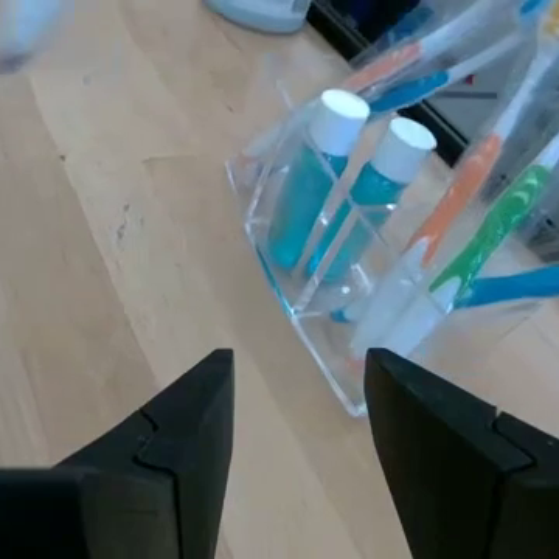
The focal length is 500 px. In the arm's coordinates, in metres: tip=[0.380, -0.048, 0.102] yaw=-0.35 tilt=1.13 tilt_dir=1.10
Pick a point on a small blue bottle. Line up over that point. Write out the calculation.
Small blue bottle: pixel (336, 124)
Going straight down, the gripper lands at: (208, 521)
Offset right in the image ≈ 0.029 m
Offset up in the image ≈ 0.134 m
Image right, in the arm's axes = (cos(yaw), sin(yaw)) = (cos(-0.35), sin(-0.35)) = (0.939, -0.343)
Image up, in the arm's axes = (-sin(yaw), cos(yaw)) = (0.343, 0.939)
Move = offset right * image right + offset up * image up = 0.029 * (0.939, -0.343) + 0.134 * (0.343, 0.939) = (0.073, 0.116) m
Goal = tip + move = (0.380, -0.048) + (0.073, 0.116) = (0.453, 0.068) m
Distance to move = sqrt(0.073^2 + 0.116^2) = 0.137 m
Already lined up (within 0.02 m)? 0.137 >= 0.02, so no
